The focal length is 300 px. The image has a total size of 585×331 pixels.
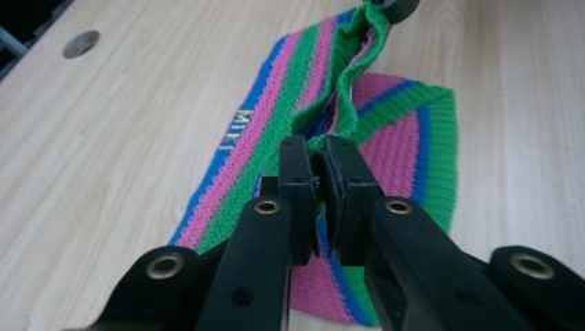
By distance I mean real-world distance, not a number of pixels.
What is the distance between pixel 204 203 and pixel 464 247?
0.156 metres

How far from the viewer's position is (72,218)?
22.9cm

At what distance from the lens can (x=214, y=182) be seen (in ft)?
0.675

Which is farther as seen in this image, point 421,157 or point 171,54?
point 171,54

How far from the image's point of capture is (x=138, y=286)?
0.056m

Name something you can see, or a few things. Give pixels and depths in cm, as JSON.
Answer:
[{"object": "cloth", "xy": [276, 116], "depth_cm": 21.7}]

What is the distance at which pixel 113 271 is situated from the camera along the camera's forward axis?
198mm

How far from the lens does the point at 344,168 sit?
0.087 m

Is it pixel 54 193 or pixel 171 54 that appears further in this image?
pixel 171 54

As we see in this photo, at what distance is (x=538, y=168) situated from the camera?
0.169 meters

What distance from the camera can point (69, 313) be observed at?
0.623 feet

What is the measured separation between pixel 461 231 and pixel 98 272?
0.752ft

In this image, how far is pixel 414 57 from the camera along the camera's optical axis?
0.753ft

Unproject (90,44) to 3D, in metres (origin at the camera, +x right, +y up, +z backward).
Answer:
(-0.240, 0.144, -0.354)

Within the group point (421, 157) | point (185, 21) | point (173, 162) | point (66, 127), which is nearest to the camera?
point (421, 157)

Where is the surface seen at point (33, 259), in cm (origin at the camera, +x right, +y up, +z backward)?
(-18.9, -7.0, -21.7)

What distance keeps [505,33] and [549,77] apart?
5.0 centimetres
